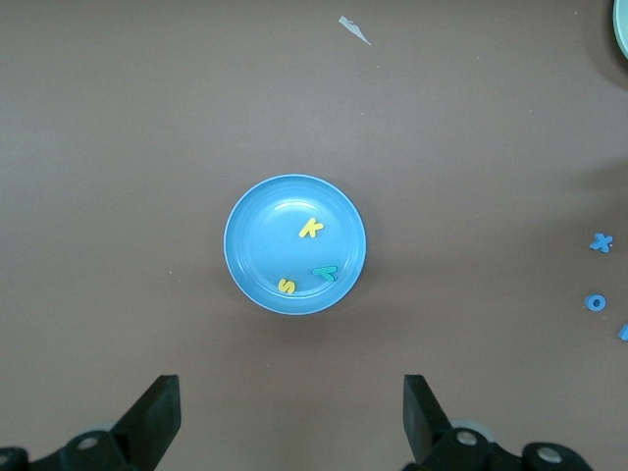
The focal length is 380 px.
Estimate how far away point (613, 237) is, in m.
0.538
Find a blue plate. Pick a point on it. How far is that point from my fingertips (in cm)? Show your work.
Where the fingertips would meet: at (293, 383), depth ≈ 16.4 cm
Blue plate: at (295, 237), depth ≈ 54.5 cm
Forward = object depth - fingertip depth = 54.5 - 16.4 = 38.1 cm
Right of the fingertips ≈ -2.0 cm
Down from the fingertips ≈ -6.5 cm
Total distance = sqrt(forward^2 + right^2 + down^2) = sqrt(38.1^2 + (-2.0)^2 + (-6.5)^2) = 38.7 cm
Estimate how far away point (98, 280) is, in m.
0.566
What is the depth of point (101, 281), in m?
0.566
